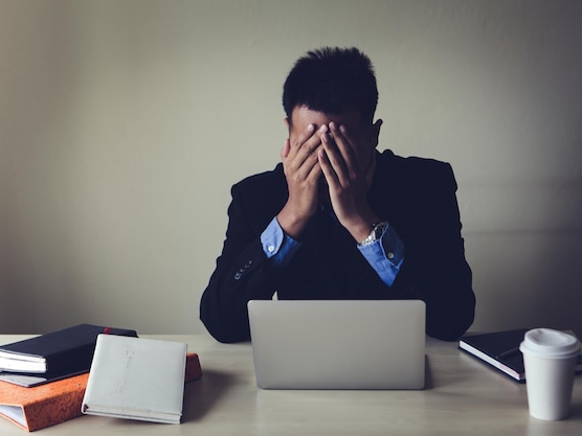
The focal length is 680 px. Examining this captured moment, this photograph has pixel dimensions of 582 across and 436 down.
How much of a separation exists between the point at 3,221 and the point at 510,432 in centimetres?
215

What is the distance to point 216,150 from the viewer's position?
2.52m

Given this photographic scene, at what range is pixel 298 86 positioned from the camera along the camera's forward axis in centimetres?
174

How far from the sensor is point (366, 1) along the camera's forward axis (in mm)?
2390

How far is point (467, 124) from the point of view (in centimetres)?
243

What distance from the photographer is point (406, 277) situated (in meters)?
1.63

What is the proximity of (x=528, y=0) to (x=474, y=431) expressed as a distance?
1.72 m

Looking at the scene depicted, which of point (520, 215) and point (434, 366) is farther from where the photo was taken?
point (520, 215)

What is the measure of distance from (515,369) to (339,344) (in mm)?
348

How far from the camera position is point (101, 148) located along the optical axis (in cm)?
256

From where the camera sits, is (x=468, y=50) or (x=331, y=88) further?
(x=468, y=50)

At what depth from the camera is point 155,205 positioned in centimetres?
258

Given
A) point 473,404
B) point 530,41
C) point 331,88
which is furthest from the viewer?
point 530,41

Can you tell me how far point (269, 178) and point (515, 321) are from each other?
1.19m

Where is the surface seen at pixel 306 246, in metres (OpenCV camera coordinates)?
(0.04, 0.08, 1.84)

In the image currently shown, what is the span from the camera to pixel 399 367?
1.25 meters

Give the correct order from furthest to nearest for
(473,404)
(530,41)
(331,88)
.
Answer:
(530,41) > (331,88) > (473,404)

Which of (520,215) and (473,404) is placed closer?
(473,404)

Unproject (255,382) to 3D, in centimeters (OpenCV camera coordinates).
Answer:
(-7, 32, 133)

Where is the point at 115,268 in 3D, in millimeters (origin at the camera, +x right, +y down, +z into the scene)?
(-676, 194, 2648)

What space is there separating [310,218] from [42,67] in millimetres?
1393

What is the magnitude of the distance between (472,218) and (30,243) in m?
1.68

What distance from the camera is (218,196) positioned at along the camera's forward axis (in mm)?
2556
